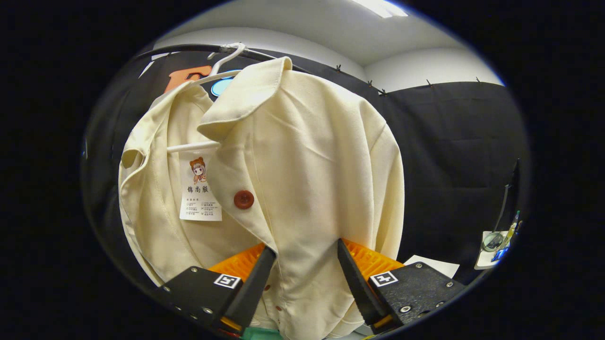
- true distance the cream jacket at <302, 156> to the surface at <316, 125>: 3.2 cm.
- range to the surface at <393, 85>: 160.3 cm.
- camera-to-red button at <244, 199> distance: 10.8 cm.
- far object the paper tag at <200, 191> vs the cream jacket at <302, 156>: The paper tag.
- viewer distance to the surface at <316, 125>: 11.9 cm.
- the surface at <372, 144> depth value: 11.3 cm.
